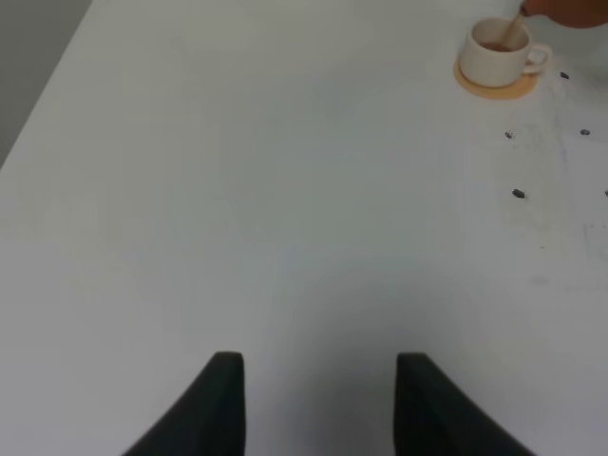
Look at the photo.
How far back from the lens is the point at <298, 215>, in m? 0.434m.
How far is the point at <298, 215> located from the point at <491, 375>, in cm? 17.5cm.
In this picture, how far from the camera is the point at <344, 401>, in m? 0.351m.
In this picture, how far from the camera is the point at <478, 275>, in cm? 40.2cm.
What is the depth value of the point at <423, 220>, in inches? 17.0in.
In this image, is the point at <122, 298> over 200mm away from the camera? Yep.
